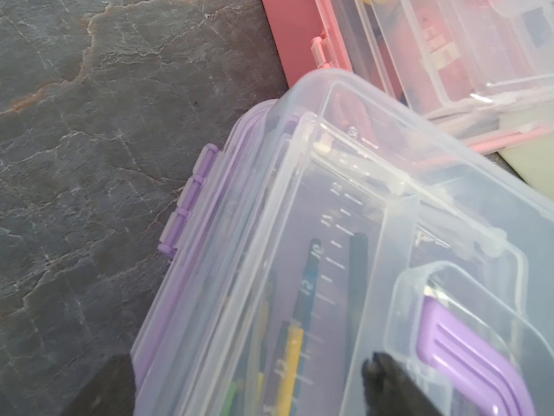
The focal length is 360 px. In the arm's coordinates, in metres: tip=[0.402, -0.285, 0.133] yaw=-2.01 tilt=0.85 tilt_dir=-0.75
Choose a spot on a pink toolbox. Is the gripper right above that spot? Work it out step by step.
Pink toolbox: at (468, 14)
Where the gripper would land: (171, 338)
Error right in the picture ≈ 0.109 m
Error up in the picture ≈ 0.136 m
Picture right, in the arm's axes = (cos(yaw), sin(yaw)) = (cos(-2.01), sin(-2.01)) = (-0.425, -0.905)
Picture up, in the arm's axes = (-sin(yaw), cos(yaw)) = (0.905, -0.425)
Move = error right · picture right + error up · picture up = 0.109 · (-0.425, -0.905) + 0.136 · (0.905, -0.425) = (0.077, -0.156) m
Goal = tip + move = (0.402, -0.285) + (0.077, -0.156) = (0.479, -0.441) m
Distance to move = √(0.077² + (-0.156)²) = 0.174 m
Lined up (within 0.02 m)? 0.174 ≥ 0.02, so no
